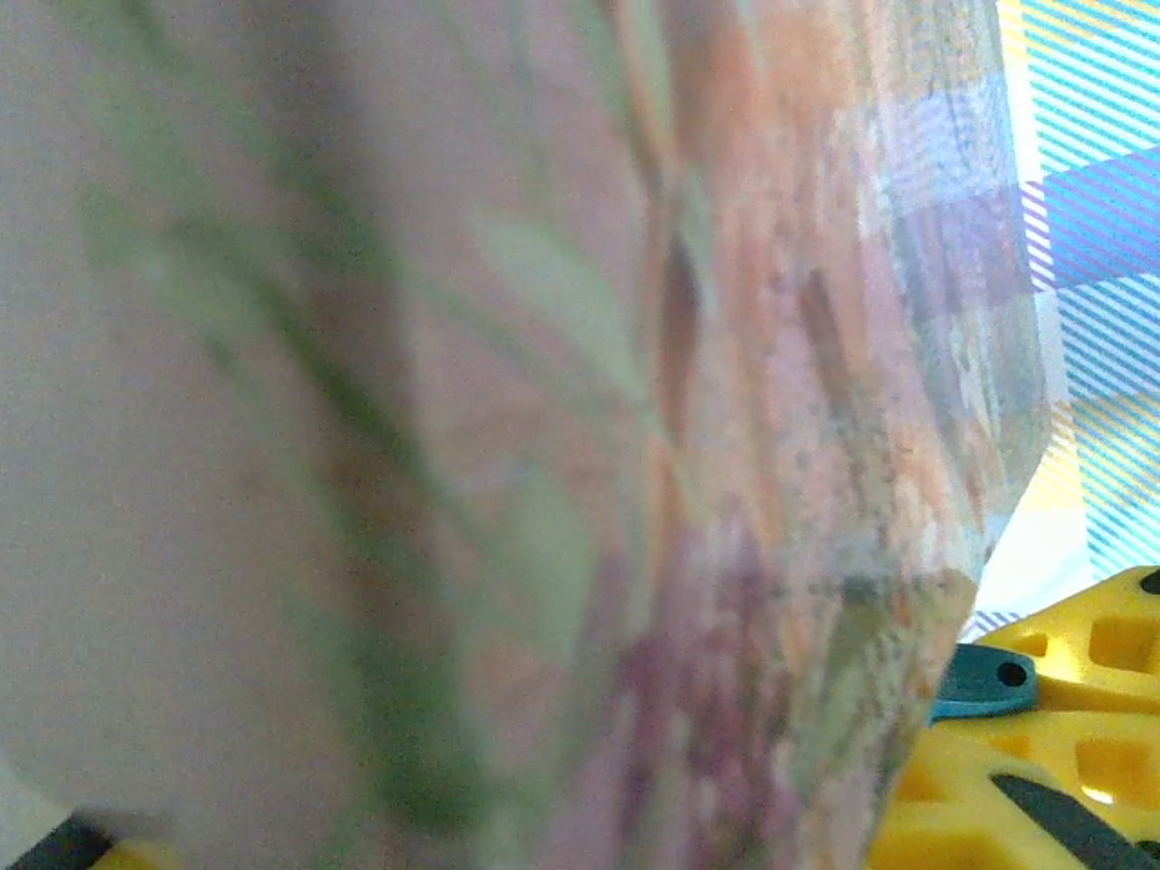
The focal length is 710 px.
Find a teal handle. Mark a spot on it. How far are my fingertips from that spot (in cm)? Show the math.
Where the fingertips would meet: pixel (575, 706), depth ≈ 9.3 cm
Teal handle: pixel (983, 682), depth ≈ 12.5 cm
Ahead = object depth - fingertip depth = 12.5 - 9.3 = 3.2 cm
Right of the fingertips ≈ 7.3 cm
Down from the fingertips ≈ 0.8 cm
Total distance = sqrt(ahead^2 + right^2 + down^2) = sqrt(3.2^2 + 7.3^2 + 0.8^2) = 8.0 cm
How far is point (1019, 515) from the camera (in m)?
0.588
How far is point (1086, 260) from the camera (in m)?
0.537
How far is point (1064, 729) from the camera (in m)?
0.119
